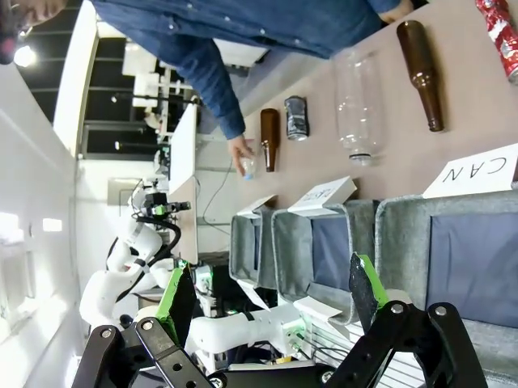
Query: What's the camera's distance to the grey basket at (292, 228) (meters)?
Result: 0.718 meters from the camera.
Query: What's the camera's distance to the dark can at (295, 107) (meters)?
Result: 0.737 meters from the camera.
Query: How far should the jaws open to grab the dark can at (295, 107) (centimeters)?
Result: Best guess: 5.3 centimeters.
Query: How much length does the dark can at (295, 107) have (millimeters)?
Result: 119 millimeters or so.
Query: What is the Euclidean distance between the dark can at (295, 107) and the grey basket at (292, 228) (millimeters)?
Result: Just about 313 millimeters.
